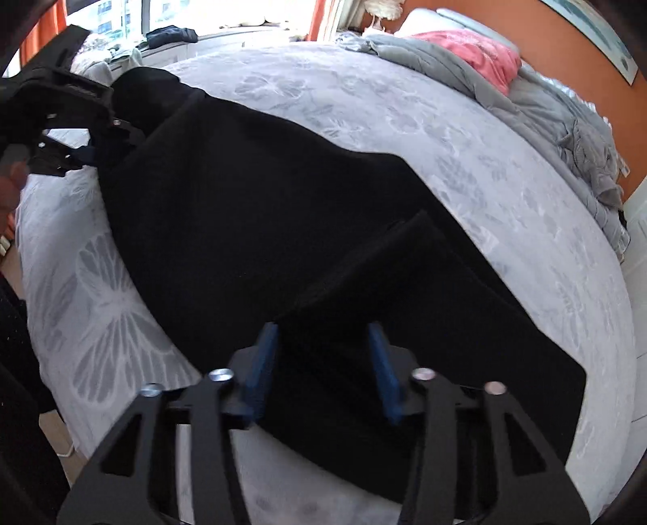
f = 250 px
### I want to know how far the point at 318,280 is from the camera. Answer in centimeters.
15.1 cm

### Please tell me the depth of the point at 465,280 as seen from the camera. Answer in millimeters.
170 mm

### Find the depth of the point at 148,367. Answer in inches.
4.5 in

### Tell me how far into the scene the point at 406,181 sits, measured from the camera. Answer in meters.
0.211 m

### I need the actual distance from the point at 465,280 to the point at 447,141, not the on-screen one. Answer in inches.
12.1 in

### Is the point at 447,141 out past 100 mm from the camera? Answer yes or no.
yes

